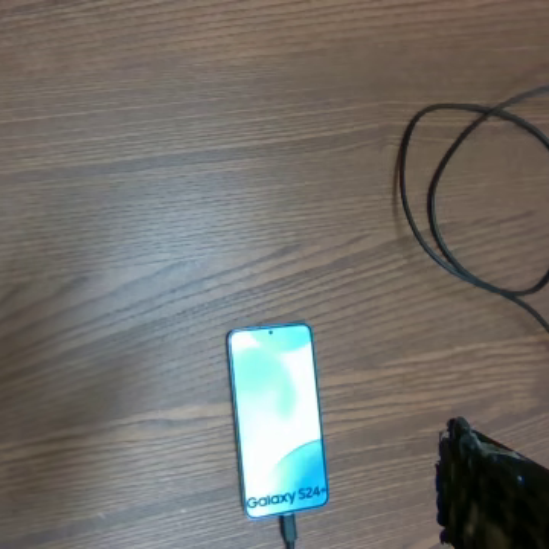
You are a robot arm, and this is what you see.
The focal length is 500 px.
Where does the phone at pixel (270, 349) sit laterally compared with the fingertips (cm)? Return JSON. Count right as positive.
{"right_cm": 5.3}
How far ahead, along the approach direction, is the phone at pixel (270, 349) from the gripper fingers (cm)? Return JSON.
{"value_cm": 28.2}
